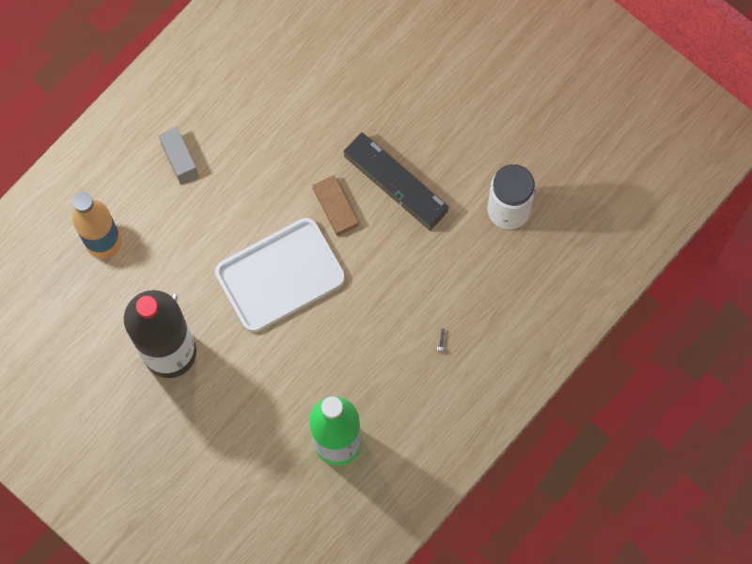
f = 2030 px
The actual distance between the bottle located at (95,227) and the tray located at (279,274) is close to 1 foot.
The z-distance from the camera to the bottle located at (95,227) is 10 feet.
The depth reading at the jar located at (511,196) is 11 feet.
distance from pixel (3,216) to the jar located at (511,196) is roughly 3 feet
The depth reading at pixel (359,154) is 11 feet.
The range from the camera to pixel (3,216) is 11 feet.
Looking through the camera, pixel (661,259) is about 11 feet away.
